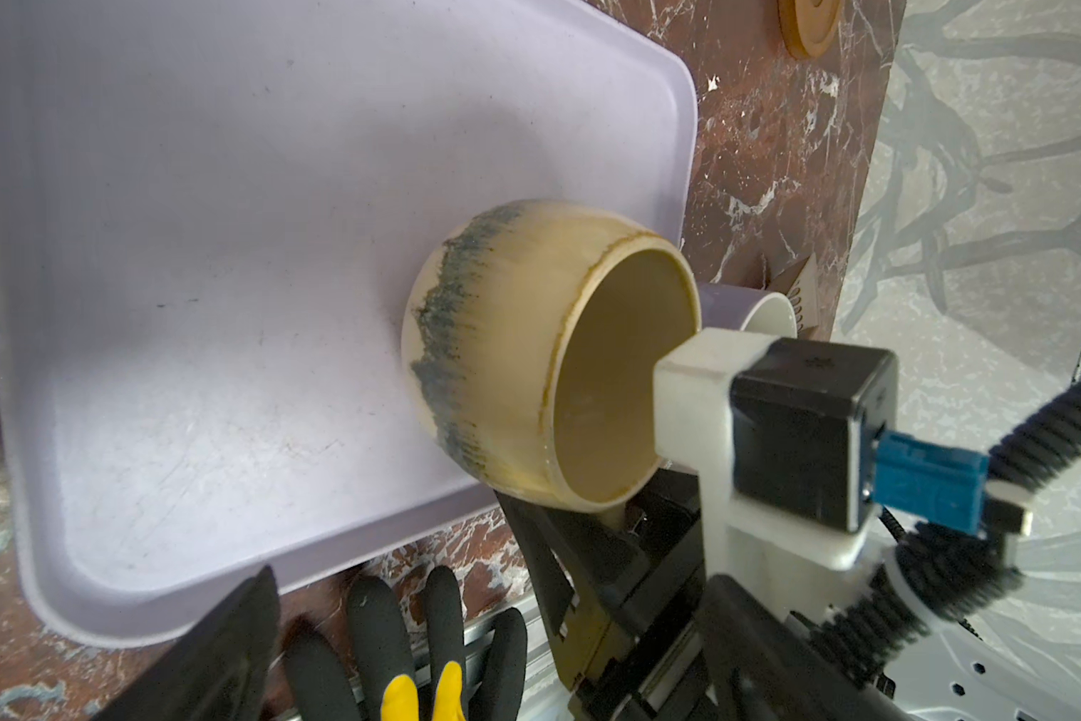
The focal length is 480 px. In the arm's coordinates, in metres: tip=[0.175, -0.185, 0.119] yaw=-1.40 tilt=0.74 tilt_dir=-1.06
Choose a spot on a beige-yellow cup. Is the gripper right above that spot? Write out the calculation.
Beige-yellow cup: at (554, 299)
Where the gripper would land: (286, 420)
Gap right in the picture ≈ 0.048 m
Gap up in the picture ≈ 0.048 m
Picture right, in the arm's axes = (cos(yaw), sin(yaw)) = (cos(-1.40), sin(-1.40)) = (0.170, -0.985)
Picture up, in the arm's axes = (-sin(yaw), cos(yaw)) = (0.985, 0.170)
Move = gap right · picture right + gap up · picture up = 0.048 · (0.170, -0.985) + 0.048 · (0.985, 0.170) = (0.055, -0.039) m
New position = tip + move = (0.175, -0.185) + (0.055, -0.039) = (0.230, -0.224) m
Length of the move = √(0.055² + (-0.039)²) = 0.067 m
Lined up (within 0.02 m)? 0.067 ≥ 0.02, so no
